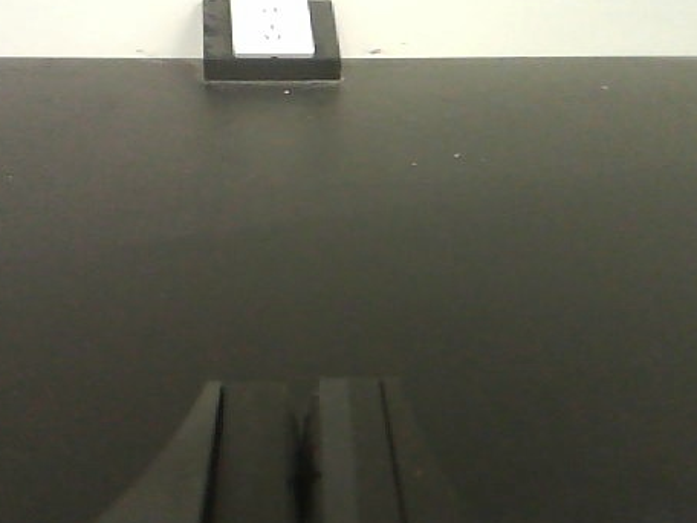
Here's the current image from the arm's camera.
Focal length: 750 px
depth at pixel (621, 210) ... 56.6 centimeters
pixel (282, 190) camera depth ... 55.9 centimeters
depth at pixel (682, 52) ... 97.9 centimeters
pixel (537, 378) distance from pixel (156, 505) ... 32.5 centimeters
pixel (251, 237) camera range ... 49.3 centimeters
measured distance pixel (282, 190) to pixel (621, 210) ... 24.7 centimeters
pixel (156, 505) distance to camera ... 8.4 centimeters
